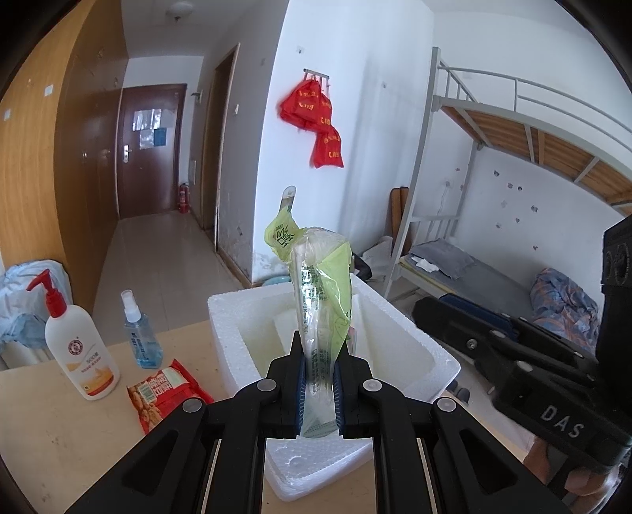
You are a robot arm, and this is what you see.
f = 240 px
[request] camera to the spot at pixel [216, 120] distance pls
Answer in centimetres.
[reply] 206.9
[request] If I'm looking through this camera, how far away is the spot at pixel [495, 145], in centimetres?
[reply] 139.2
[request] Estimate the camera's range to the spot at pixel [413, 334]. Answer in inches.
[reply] 8.4
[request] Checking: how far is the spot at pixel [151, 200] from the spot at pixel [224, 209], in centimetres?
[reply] 211.2
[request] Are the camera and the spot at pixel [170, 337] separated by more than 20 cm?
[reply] yes
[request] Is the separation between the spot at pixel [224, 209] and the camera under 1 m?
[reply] no
